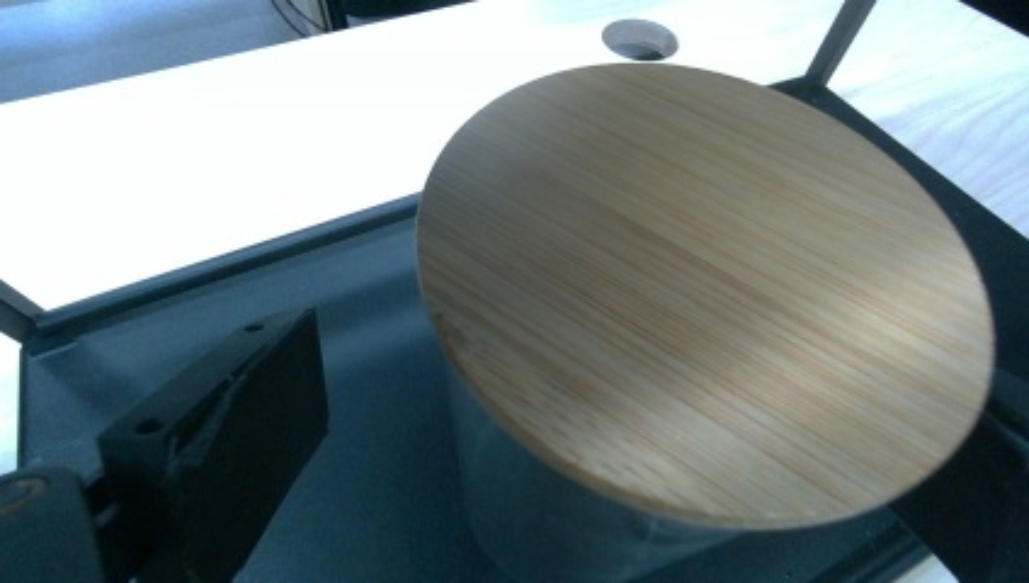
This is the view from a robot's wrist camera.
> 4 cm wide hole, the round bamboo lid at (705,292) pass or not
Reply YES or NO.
NO
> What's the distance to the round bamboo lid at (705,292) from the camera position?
59 mm
